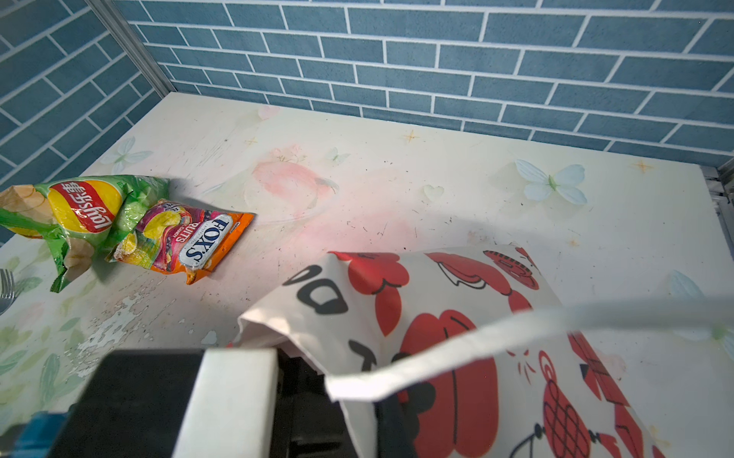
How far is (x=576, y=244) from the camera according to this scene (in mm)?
359

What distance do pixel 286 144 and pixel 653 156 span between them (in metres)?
0.650

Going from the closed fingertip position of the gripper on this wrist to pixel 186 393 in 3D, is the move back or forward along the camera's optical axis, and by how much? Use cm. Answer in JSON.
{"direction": "back", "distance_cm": 3.2}

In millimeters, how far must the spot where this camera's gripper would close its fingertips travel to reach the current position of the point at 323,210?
352

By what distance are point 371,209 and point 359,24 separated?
0.288 m

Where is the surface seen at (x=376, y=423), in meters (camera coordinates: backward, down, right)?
(-0.071, 0.047, 0.001)

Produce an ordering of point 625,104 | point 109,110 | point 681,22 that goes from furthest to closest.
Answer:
point 109,110
point 625,104
point 681,22

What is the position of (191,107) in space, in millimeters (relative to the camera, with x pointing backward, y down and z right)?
(-612, -297, -432)

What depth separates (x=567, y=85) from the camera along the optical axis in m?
0.399

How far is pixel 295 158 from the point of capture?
48.8cm

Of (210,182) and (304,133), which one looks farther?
(304,133)

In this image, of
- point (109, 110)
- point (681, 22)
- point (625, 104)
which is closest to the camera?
point (681, 22)

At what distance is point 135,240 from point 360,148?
0.368 m

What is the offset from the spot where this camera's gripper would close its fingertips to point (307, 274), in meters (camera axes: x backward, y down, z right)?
(-0.002, -0.038, -0.024)

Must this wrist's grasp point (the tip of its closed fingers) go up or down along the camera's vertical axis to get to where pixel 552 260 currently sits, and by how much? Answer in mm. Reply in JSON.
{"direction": "up", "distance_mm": 25}

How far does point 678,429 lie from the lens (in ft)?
0.836

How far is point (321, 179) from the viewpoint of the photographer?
0.456m

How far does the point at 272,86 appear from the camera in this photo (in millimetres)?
574

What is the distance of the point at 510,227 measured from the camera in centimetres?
38.0

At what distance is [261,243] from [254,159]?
0.607 ft

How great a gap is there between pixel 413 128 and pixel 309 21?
24.7 centimetres

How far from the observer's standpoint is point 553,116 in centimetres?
43.8

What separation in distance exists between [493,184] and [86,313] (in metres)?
0.648

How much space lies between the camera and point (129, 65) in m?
0.617

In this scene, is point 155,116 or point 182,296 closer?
point 182,296

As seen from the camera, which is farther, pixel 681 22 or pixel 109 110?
pixel 109 110

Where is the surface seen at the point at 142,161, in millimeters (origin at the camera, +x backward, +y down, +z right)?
(-530, -152, -476)
